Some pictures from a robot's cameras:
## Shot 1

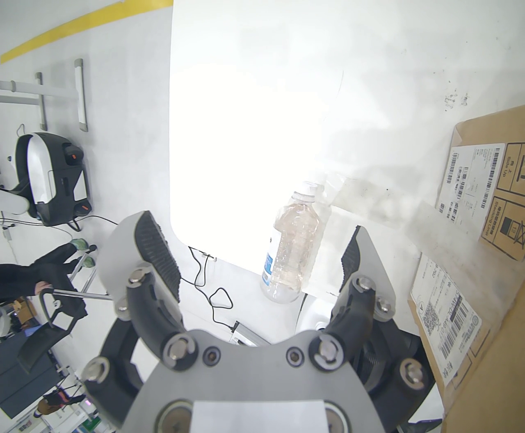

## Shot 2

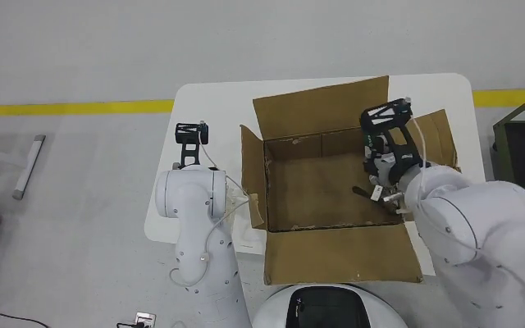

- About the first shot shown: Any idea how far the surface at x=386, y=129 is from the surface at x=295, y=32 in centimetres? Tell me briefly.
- Just about 16.9 centimetres.
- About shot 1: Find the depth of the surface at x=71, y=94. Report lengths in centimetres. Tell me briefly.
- 126.3 centimetres, roughly.
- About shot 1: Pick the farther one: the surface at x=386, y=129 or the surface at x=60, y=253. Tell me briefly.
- Looks like the surface at x=60, y=253.
